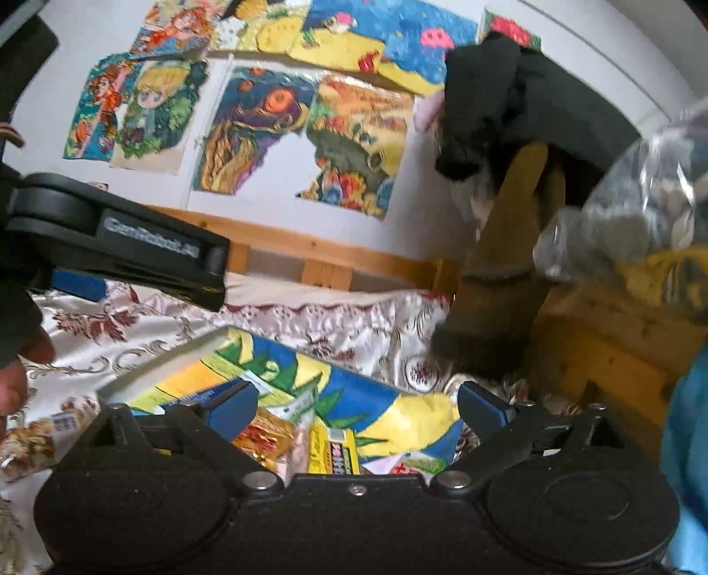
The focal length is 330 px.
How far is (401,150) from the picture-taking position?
81.3cm

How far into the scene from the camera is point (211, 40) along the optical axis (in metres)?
0.659

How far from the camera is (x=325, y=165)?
31.79 inches

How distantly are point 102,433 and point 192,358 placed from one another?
390 millimetres

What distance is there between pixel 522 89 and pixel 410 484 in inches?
23.73

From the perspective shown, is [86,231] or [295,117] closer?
[86,231]

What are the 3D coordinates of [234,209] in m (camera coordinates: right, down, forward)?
(-0.325, -0.253, 0.807)

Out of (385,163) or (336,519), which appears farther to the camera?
(385,163)

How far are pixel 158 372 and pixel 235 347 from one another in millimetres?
136

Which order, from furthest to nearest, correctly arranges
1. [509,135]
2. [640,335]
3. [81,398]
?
[509,135] → [640,335] → [81,398]

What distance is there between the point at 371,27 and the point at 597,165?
0.757 metres

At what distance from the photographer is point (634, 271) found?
0.236 metres

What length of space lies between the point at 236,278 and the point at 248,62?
617 mm

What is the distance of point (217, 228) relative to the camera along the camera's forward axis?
757 mm

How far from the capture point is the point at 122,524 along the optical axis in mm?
35

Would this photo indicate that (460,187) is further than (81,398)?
Yes

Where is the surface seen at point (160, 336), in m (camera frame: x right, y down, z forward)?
(-0.335, 0.053, 0.491)

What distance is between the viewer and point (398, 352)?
0.533 meters

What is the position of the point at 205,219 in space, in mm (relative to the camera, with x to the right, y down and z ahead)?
(-382, -214, 748)

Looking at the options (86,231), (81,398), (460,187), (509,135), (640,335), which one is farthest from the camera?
(460,187)

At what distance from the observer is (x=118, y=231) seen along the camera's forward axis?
85mm

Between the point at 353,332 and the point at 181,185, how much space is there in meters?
0.624

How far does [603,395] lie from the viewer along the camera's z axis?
312 millimetres
